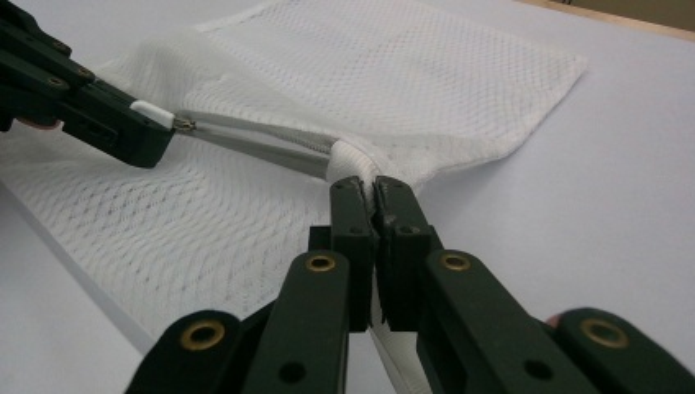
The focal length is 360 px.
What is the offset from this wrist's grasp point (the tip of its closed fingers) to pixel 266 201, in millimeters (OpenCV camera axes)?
(-50, -4, 71)

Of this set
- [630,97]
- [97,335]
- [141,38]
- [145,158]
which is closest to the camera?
[97,335]

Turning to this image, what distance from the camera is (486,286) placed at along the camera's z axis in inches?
2.48

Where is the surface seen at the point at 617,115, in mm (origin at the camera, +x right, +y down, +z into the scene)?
(191, -57, 249)

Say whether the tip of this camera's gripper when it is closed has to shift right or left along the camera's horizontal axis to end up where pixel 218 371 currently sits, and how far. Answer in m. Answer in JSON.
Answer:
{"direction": "left", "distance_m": 0.026}

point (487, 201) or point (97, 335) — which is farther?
point (487, 201)

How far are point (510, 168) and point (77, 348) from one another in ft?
0.771

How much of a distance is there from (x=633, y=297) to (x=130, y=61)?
0.359 meters

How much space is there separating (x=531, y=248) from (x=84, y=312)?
0.211 metres

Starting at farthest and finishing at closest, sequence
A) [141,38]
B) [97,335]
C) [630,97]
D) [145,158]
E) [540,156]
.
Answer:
[141,38], [630,97], [540,156], [145,158], [97,335]

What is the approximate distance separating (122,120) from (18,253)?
8.9cm

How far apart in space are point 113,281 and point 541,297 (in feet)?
0.647

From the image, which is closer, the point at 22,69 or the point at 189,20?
the point at 22,69

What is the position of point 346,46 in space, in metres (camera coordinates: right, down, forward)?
(0.000, -0.133, 0.316)

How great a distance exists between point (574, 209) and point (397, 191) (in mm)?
147

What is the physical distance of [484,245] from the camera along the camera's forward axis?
0.583ft

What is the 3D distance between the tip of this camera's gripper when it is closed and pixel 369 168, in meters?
0.017

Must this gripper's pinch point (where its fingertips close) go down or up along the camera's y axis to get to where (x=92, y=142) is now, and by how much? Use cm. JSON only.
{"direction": "up", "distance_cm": 3.2}

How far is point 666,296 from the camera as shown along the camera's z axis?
6.27 inches

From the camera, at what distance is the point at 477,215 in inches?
7.49

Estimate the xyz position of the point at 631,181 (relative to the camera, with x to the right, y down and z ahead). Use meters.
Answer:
(0.167, -0.009, 0.207)

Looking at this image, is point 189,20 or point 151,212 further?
point 189,20

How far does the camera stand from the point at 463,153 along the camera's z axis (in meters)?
0.214

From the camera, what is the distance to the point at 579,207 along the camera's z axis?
194 mm

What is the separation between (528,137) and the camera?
233 millimetres

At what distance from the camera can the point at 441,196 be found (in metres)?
0.199

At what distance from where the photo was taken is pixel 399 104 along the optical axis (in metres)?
0.256
